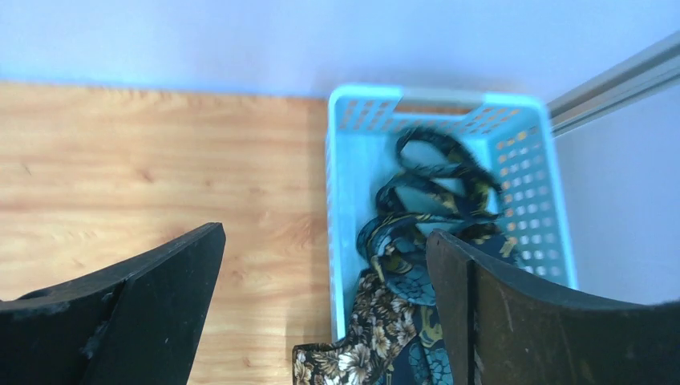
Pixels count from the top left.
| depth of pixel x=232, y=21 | 10 in. |
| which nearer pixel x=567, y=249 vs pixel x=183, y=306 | Pixel x=183, y=306. |
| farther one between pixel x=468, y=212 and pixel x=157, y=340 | Pixel x=468, y=212. |
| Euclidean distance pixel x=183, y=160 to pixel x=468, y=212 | 11 in. |
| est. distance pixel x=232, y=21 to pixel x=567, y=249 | 13 in. |
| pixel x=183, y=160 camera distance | 13 in. |
